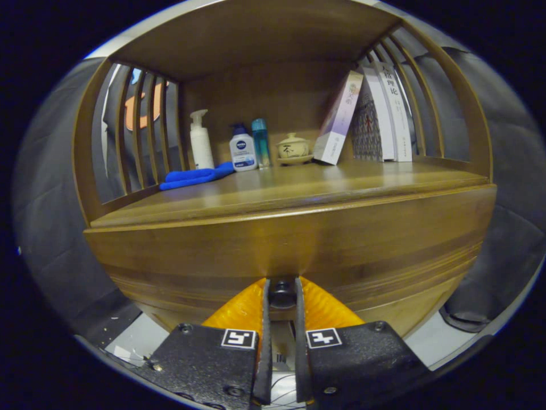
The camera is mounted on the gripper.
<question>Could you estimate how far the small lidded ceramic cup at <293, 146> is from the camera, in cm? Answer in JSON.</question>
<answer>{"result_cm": 38.1}</answer>
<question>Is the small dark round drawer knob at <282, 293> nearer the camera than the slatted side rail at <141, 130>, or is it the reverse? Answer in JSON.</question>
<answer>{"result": "small dark round drawer knob"}</answer>
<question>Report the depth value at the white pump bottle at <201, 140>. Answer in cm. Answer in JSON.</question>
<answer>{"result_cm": 39.1}</answer>
